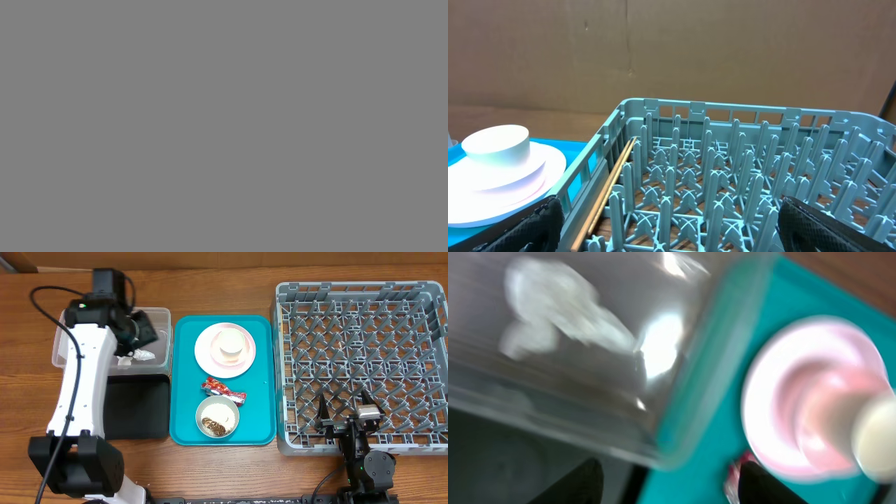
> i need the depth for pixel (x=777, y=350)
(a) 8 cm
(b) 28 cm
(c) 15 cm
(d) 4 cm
(b) 28 cm
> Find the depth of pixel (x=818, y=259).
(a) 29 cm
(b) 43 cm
(a) 29 cm
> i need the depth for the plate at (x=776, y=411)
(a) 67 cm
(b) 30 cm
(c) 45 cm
(b) 30 cm
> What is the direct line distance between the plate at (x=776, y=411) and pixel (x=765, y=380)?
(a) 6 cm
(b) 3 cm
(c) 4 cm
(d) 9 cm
(c) 4 cm
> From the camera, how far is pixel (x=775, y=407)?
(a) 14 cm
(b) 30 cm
(b) 30 cm
